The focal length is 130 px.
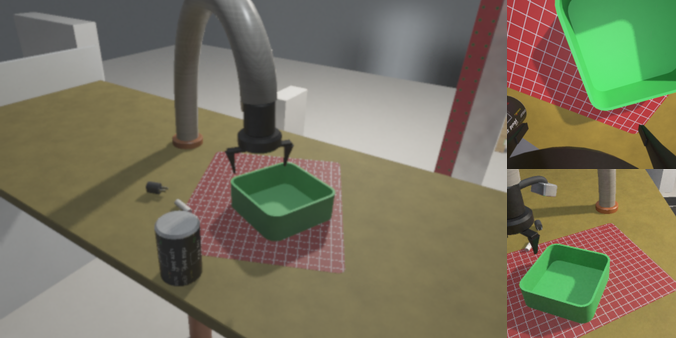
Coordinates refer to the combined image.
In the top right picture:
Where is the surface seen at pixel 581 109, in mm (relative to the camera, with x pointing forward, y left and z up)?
(273, 21, -53)

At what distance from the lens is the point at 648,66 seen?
9.12 inches

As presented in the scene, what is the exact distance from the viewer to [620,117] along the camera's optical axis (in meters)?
0.282

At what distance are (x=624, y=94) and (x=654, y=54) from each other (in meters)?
0.091

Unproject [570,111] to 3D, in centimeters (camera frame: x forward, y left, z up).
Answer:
(27.6, 4.5, -5.9)

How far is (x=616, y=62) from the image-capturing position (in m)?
0.229

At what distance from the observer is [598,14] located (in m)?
0.198

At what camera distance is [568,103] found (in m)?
0.267

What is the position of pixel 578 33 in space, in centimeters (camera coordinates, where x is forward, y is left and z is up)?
(20.9, 2.1, 8.4)

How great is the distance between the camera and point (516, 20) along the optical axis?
20.4 centimetres

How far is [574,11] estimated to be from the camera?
0.196 metres

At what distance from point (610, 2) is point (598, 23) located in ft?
0.112

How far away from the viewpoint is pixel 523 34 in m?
0.213

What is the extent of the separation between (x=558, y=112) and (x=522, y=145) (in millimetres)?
1576

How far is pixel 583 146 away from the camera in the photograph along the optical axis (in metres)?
0.318
